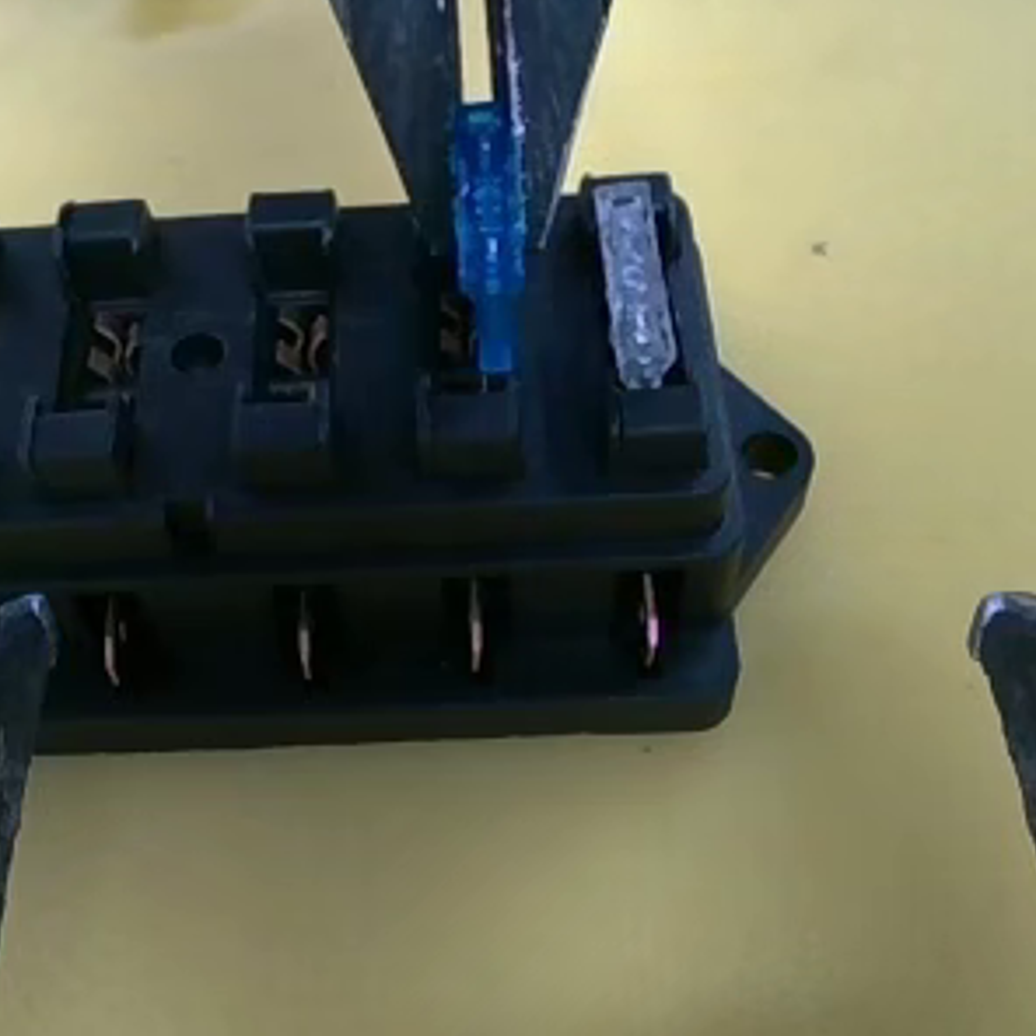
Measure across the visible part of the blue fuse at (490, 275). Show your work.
Actual size: about 2.0 cm
Edges: (490, 103), (490, 372)
Apparent size = 372 - 103 = 269 px
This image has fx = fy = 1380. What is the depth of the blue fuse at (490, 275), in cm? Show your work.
Distance = focal length * actual size / apparent size = 1380 * 2.0 / 269 = 10.3 cm
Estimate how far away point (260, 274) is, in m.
0.12
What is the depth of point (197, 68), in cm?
17.0
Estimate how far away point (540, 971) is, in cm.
10.8
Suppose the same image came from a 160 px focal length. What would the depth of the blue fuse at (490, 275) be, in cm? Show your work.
Distance = focal length * actual size / apparent size = 160 * 2.0 / 269 = 1.2 cm
